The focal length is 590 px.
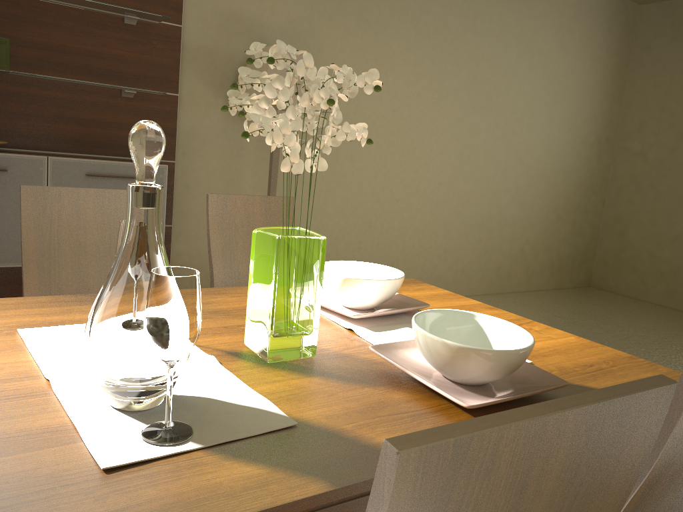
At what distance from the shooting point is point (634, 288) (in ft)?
20.3

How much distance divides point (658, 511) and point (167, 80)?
11.1 feet

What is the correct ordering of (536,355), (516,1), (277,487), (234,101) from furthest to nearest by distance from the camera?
1. (516,1)
2. (536,355)
3. (234,101)
4. (277,487)

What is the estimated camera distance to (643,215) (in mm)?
6105

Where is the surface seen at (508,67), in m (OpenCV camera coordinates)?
(1.47, -1.66, 5.22)

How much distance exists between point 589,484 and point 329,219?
3.97 m

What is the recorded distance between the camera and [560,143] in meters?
5.82

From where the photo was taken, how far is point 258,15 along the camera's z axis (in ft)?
12.6

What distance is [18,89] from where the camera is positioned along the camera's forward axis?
3153mm

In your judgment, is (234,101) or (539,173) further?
(539,173)

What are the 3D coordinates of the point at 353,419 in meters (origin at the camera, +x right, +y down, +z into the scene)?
(0.02, 0.26, 0.94)

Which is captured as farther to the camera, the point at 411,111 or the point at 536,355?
the point at 411,111

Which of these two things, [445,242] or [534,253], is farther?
[534,253]

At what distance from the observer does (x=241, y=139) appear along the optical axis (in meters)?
3.95

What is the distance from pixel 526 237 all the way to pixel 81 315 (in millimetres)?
5114

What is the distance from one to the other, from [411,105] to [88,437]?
4.25 metres

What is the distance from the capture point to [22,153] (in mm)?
3048

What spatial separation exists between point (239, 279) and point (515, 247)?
4.19 m

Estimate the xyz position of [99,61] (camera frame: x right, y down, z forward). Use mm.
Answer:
(-1368, -1100, 3347)

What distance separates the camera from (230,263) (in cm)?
209

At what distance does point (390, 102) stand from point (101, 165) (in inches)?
90.7

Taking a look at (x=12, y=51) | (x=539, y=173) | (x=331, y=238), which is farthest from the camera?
(x=539, y=173)

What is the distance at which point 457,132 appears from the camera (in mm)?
5035
